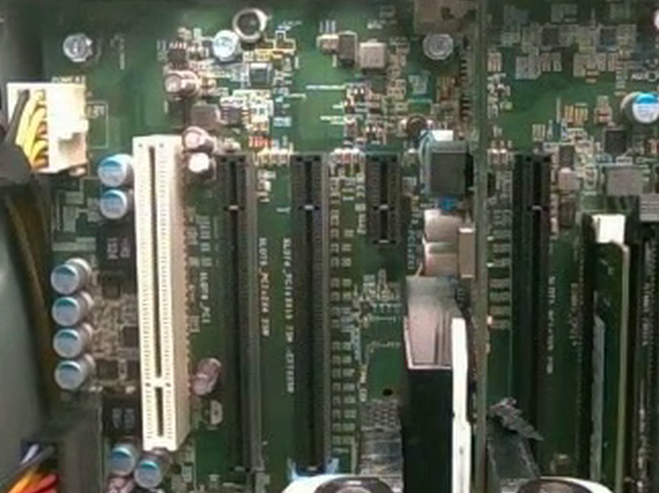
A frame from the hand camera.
spatial distance pixel 347,119 to the motherboard at 282,88 (cm) = 2
the motherboard at 282,88 range from camera (cm) = 22
pixel 347,119 observed depth (cm) = 22
viewer distance to pixel 325,64 (cm) = 22
est. distance pixel 584,381 to pixel 623,212 (cm) = 5
pixel 211,412 distance from lens (cm) = 24
estimated 3D distance, pixel 325,64 to pixel 211,412 (cm) = 10
